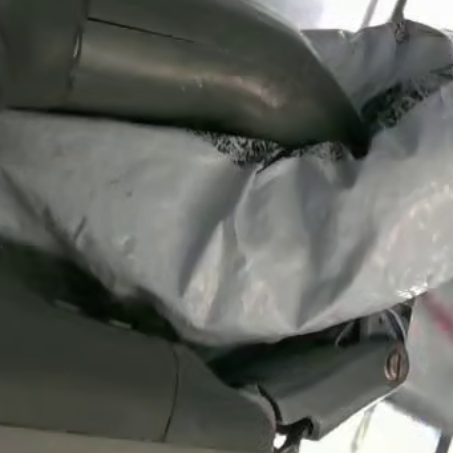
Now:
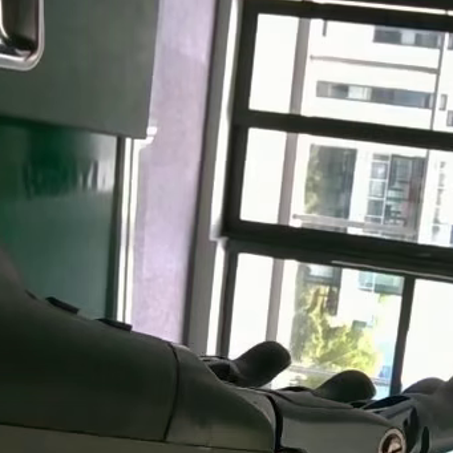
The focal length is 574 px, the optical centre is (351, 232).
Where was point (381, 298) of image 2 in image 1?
[421, 427]
